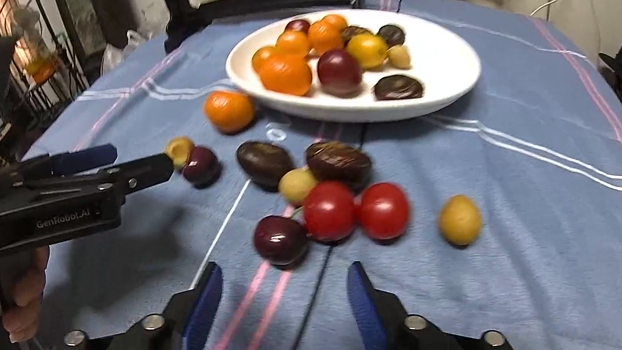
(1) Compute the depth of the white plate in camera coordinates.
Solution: The camera is 23.1 cm from the white plate.
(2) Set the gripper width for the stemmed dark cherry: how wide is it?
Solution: Around 2.8 cm across.
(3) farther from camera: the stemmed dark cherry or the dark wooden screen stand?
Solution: That would be the dark wooden screen stand.
